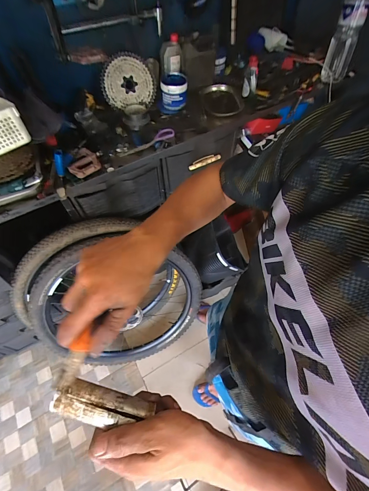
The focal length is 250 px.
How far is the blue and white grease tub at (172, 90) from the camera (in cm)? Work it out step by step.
Edge pixels: (173, 72), (173, 112)
Physical span: about 16.3 cm
Apparent span = 112 - 72 = 40 px
Distance from the camera = focal length * physical span / apparent span = 250 * 16.3 / 40 = 101.9 cm
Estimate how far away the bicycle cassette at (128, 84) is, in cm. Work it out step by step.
Edge pixels: (124, 52), (124, 110)
Physical span: about 22.7 cm
Apparent span = 110 - 52 = 58 px
Distance from the camera = focal length * physical span / apparent span = 250 * 22.7 / 58 = 97.8 cm
